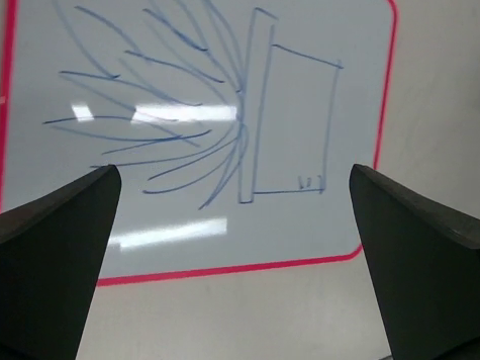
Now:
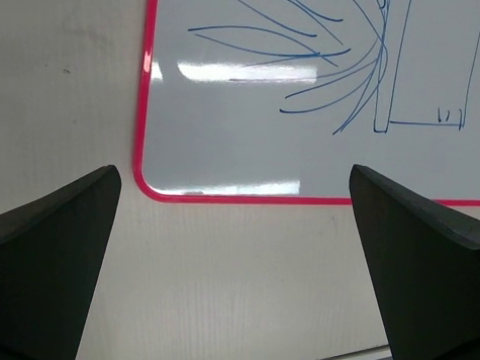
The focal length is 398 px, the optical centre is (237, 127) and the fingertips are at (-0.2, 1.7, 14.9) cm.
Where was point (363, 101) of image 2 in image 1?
[226, 176]
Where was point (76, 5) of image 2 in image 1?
out of view
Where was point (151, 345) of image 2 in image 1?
out of view
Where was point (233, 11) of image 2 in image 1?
[91, 103]
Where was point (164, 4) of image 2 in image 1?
[17, 100]
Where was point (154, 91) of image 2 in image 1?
[8, 183]
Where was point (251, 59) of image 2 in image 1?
[111, 146]
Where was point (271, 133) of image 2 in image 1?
[136, 214]
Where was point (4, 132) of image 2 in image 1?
out of view
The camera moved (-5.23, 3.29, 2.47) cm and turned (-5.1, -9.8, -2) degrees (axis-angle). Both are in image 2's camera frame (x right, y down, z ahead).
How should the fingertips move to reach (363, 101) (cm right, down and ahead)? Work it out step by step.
Same point in image 1: (226, 176)
Lens distortion: small
Without the rotation = (226, 176) rotated by (5.1, 9.8, 2) degrees = (293, 141)
Shift in x = 293 - 363 = -70 px
Pixels from centre = 293 - 237 = 56 px
Depth = (focal length * move right - pixels from centre * move ahead) / shift = (398 * (-5.23) - 56 * 2.47) / (-70) = (-2081.54 - 138.32) / (-70) = -2219.86 / (-70) = 31.7 cm
Right of the camera = (x - centre x) * depth / focal length = (363 - 237) * 31.7 / 398 = 10.0 cm
Down from the camera = (y - centre y) * depth / focal length = (101 - 127) * 31.7 / 398 = -2.1 cm
From the fingertips = (right, down, depth) - fingertips = (10.0, -2.1, 31.7) - (-0.2, 1.7, 14.9) = (10.2, -3.8, 16.8) cm
Would closing now pinch that exact spot? no
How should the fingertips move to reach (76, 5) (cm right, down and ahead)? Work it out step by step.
Same point in image 1: out of view, so can't triangulate
Estimated depth: about 24.5 cm
Right of the camera = (x - centre x) * depth / focal length = (76 - 237) * 24.5 / 398 = -9.9 cm
Down from the camera = (y - centre y) * depth / focal length = (5 - 127) * 24.5 / 398 = -7.5 cm
From the fingertips = (right, down, depth) - fingertips = (-9.9, -7.5, 24.5) - (-0.2, 1.7, 14.9) = (-9.7, -9.2, 9.6) cm
Would closing now pinch that exact spot? no
